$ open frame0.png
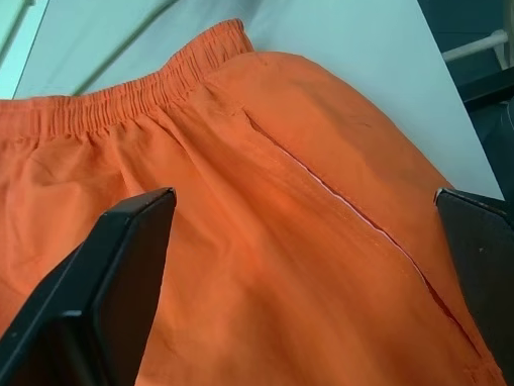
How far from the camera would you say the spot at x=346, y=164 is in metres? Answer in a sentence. The camera is separated from the spot at x=346, y=164 by 0.130 m.
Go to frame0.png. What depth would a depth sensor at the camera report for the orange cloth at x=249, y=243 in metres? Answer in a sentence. The estimated depth of the orange cloth at x=249, y=243 from the camera is 0.140 m.
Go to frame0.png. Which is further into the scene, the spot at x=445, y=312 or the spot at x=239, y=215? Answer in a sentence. As for the spot at x=445, y=312 and the spot at x=239, y=215, the farther away is the spot at x=239, y=215.
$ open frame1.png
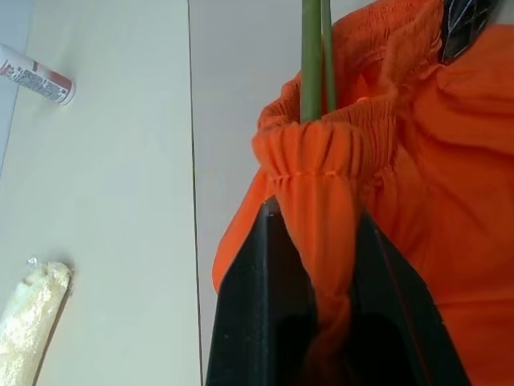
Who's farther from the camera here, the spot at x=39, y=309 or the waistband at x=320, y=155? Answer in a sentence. As for the spot at x=39, y=309 and the waistband at x=320, y=155, the farther away is the spot at x=39, y=309.
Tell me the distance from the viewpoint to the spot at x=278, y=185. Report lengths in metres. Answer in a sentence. Seen from the camera, the spot at x=278, y=185 lies at a depth of 0.069 m.
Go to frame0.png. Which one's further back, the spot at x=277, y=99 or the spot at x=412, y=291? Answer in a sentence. Between the spot at x=277, y=99 and the spot at x=412, y=291, the object deeper in the scene is the spot at x=277, y=99.
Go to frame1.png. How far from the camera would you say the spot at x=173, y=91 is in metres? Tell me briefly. The depth of the spot at x=173, y=91 is 0.426 m.
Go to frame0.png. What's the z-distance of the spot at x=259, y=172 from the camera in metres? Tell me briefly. The depth at the spot at x=259, y=172 is 0.154 m.
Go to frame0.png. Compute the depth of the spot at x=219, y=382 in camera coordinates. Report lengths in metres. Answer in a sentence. The spot at x=219, y=382 lies at roughly 0.124 m from the camera.
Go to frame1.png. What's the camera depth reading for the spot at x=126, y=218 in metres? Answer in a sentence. From where the picture was taken, the spot at x=126, y=218 is about 0.412 m away.
